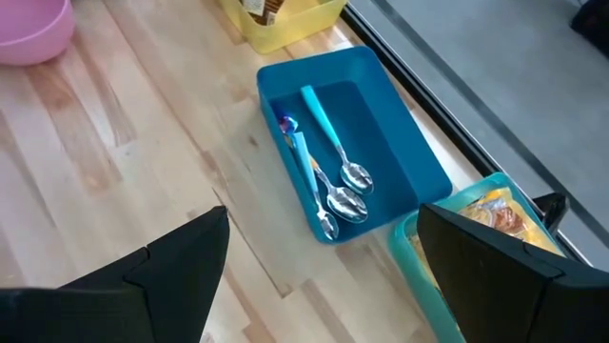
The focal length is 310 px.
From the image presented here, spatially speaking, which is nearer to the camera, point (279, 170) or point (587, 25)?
point (279, 170)

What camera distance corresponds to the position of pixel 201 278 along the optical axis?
0.273ft

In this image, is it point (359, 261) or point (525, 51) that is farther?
point (525, 51)

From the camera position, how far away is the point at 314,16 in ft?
1.66

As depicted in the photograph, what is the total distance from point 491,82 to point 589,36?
0.84 m

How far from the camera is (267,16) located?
1.579 feet

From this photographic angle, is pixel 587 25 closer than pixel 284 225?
No

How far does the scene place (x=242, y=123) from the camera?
458 millimetres

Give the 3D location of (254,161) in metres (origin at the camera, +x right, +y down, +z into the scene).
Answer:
(-0.068, -0.012, 0.438)

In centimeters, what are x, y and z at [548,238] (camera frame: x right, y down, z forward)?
(27.6, 7.7, 34.6)

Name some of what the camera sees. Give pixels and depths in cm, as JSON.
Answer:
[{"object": "blue-handled utensil", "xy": [325, 122], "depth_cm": 46.4}, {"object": "blue bin", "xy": [418, 163], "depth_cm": 43.9}]

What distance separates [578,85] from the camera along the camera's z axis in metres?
1.90

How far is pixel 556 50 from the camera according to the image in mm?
1989

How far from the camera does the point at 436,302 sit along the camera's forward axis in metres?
0.35

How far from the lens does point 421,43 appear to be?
182.5cm

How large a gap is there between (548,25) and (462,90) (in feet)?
3.15

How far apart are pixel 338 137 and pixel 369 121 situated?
2.49 inches

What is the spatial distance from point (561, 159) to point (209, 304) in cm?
214.0
